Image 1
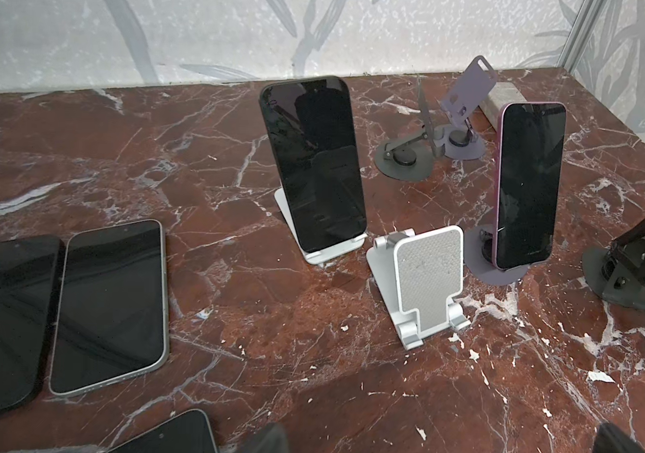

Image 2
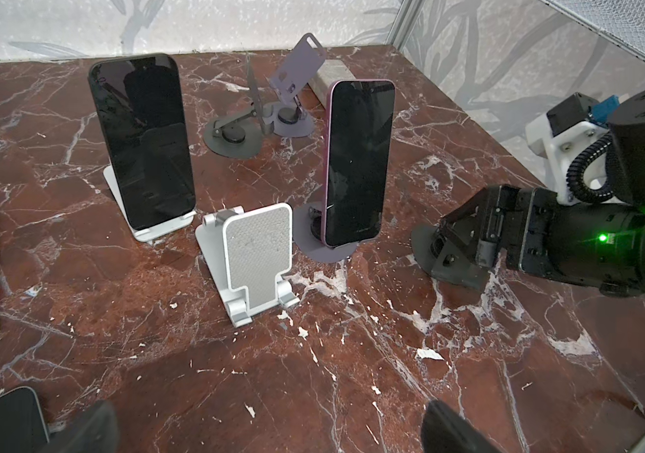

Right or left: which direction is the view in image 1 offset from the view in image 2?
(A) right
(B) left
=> B
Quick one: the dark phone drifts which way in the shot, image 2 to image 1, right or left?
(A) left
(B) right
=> B
